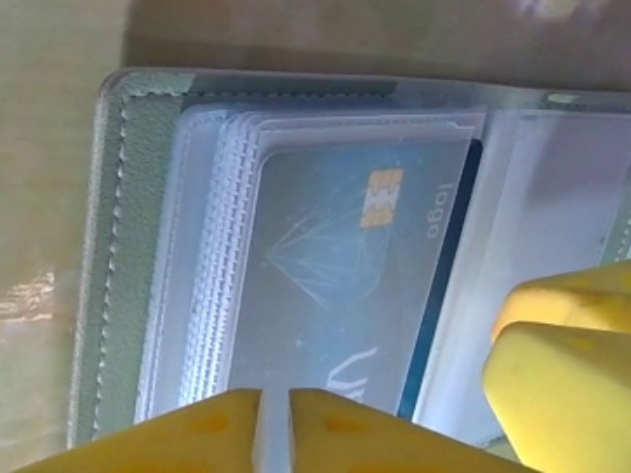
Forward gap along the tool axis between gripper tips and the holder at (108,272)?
Looks like 1.8 centimeters.

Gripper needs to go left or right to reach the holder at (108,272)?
Left, no doubt.

